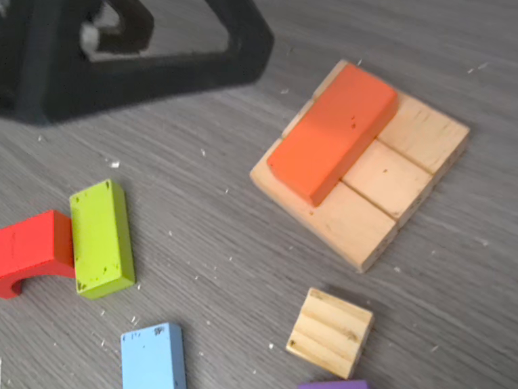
Assuming the tan cube at pixel (329, 333) stays put, should the orange block at pixel (356, 104) be carried down or up in the picture to reach it?
(A) down
(B) up
-> (A) down
In the robot's view, is the tan cube at pixel (329, 333) wider than 4 cm?
(A) Yes
(B) No
-> (B) No
In the robot's view, is the orange block at pixel (356, 104) wider than 1.8 cm?
(A) No
(B) Yes
-> (B) Yes
